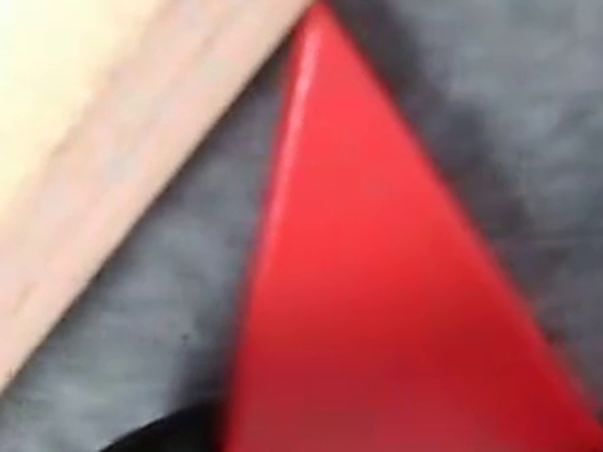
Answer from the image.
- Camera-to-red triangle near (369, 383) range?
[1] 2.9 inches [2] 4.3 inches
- 2
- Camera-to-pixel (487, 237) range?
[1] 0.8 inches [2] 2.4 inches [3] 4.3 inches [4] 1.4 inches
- 3
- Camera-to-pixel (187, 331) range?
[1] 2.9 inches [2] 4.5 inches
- 2
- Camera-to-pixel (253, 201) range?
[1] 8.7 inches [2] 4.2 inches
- 2
